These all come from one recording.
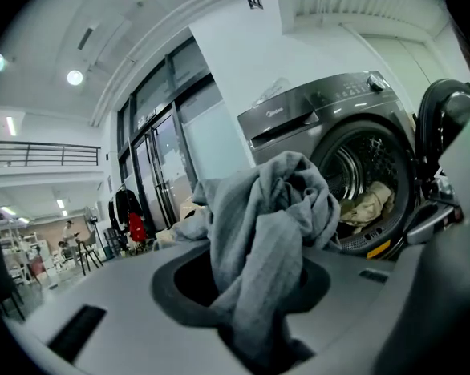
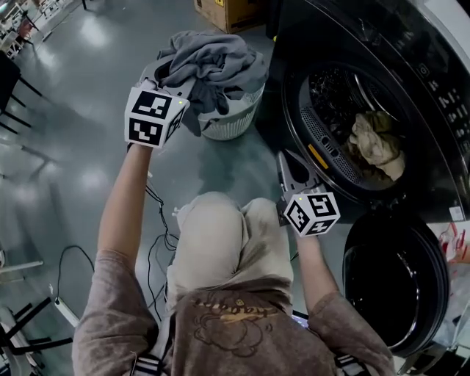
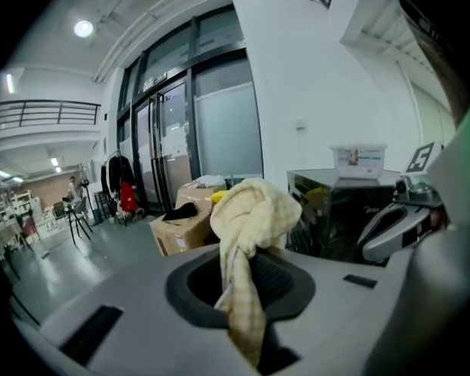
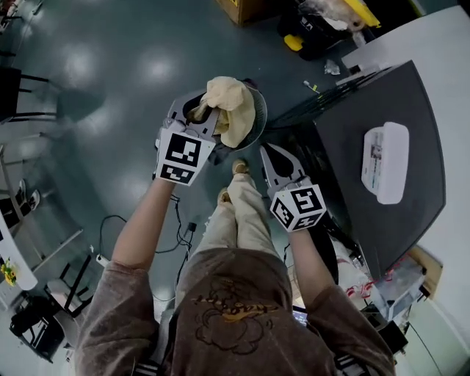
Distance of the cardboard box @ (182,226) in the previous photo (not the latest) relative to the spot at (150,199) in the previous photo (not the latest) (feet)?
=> 6.0 ft
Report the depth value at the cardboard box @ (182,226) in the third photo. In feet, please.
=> 2.7 ft
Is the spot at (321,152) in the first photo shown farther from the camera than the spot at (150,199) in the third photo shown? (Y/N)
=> N
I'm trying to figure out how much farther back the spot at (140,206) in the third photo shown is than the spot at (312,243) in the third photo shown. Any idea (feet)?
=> 6.0 ft
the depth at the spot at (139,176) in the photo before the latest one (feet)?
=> 6.5 ft
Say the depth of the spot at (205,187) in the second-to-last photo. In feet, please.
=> 3.8 ft
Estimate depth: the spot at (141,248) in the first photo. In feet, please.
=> 6.4 ft
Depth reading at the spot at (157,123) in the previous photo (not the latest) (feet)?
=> 5.2 ft
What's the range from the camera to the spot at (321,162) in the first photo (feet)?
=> 0.9 ft
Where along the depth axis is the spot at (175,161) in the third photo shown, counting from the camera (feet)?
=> 5.5 ft
